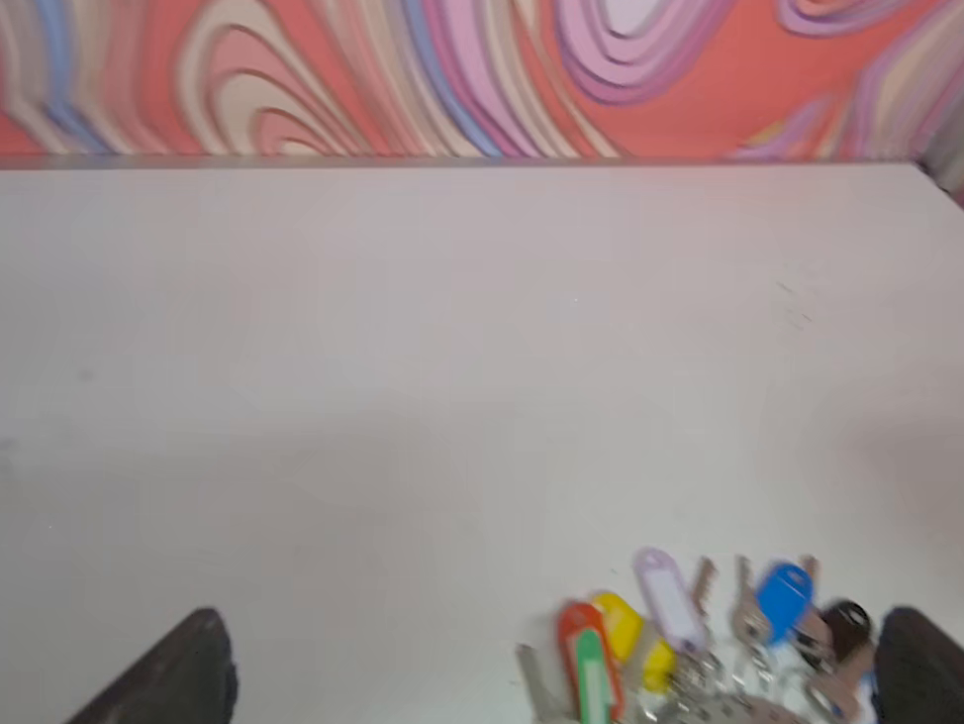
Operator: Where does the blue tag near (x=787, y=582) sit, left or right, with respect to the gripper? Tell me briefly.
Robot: Right, judging by the image.
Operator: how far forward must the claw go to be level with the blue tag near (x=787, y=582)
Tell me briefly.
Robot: 0.184 m along the approach axis.
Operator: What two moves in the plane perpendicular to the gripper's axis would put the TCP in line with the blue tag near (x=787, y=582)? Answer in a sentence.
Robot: Go 0.128 m to the right and 0.208 m down.
